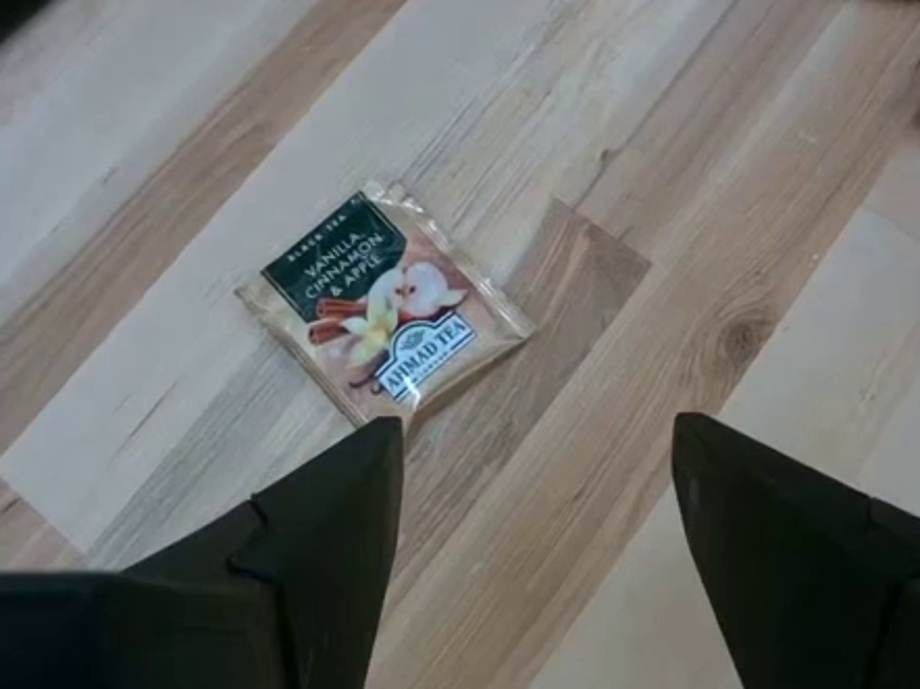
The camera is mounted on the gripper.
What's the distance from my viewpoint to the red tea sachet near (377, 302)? 21.9 cm
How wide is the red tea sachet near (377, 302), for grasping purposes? 7.2 cm
